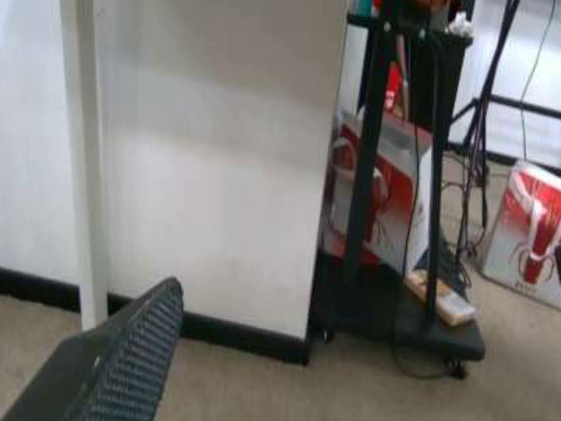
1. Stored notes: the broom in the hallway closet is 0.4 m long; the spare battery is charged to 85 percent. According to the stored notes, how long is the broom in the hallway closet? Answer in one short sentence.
The broom is 0.4 m long.
2. I'd like to know the distance between the black cart seen at (401, 177) and the spot at pixel (185, 270). Measure in m.
0.495 m
3. Compute the depth of the black cart seen at (401, 177) in camera coordinates. Measure in m.
1.006 m
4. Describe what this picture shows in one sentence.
A black wheeled stand with red and white packaging on its base stands beside white panels on a beige carpet, with a similar lobster-printed package on the floor to the right and a dark, ridged gripper finger at the lower left.
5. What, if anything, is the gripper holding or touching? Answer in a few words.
Nothing at all
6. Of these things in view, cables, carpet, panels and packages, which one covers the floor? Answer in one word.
Carpet
7. distance from camera to the spot at pixel (223, 261), in m?
0.940 m
8. Camera distance of the spot at pixel (80, 140), in m?
0.799 m
